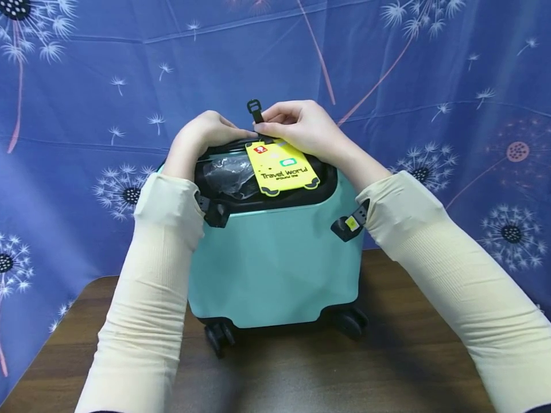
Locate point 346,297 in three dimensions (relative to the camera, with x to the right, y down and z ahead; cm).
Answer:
(12.3, 17.7, 47.8)

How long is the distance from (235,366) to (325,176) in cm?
42.5

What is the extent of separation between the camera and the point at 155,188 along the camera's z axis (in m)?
0.254

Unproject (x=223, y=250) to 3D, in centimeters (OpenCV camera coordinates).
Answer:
(-7.6, 7.2, 38.7)

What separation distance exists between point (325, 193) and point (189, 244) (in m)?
0.185

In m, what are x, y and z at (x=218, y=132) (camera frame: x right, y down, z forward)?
(-0.069, -0.100, 0.319)

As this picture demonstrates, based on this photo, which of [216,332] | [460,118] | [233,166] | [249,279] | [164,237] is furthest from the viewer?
[460,118]

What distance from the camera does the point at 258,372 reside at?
483 millimetres

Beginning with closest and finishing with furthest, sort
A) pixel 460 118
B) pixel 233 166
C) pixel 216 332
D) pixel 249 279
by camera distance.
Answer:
pixel 233 166 < pixel 249 279 < pixel 216 332 < pixel 460 118

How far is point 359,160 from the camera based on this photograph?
29.0 cm

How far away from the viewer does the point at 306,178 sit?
0.984 ft

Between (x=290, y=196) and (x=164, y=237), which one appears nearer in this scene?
(x=164, y=237)

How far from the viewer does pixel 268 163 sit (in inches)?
12.65

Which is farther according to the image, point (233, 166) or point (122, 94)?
point (122, 94)

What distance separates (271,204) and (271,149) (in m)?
0.080

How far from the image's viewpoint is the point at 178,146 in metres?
0.287

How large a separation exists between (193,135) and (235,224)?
0.463 ft

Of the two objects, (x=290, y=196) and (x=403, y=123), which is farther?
(x=403, y=123)

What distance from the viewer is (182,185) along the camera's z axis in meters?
0.263

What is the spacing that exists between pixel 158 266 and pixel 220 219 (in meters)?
0.103

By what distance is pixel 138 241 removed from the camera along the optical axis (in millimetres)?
247

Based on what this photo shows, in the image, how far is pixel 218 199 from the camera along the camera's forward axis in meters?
0.353

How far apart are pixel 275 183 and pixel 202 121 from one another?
0.121 m
